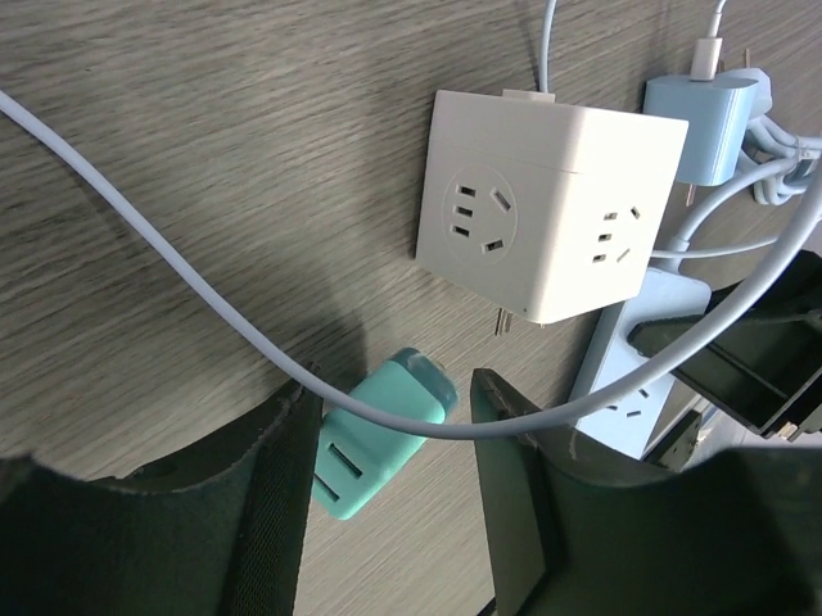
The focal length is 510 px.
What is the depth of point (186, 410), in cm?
14.8
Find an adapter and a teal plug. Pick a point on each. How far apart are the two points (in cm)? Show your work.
Adapter: pixel (546, 193), depth ≈ 13.2 cm
Teal plug: pixel (361, 454), depth ≈ 14.3 cm
Gap in the image plane ≈ 8.7 cm
Depth gap = 14.3 - 13.2 = 1.1 cm
Distance = √(gap in the image plane² + depth gap²) = √(8.7² + 1.1²) = 8.8 cm
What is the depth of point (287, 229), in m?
0.15
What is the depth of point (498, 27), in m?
0.17
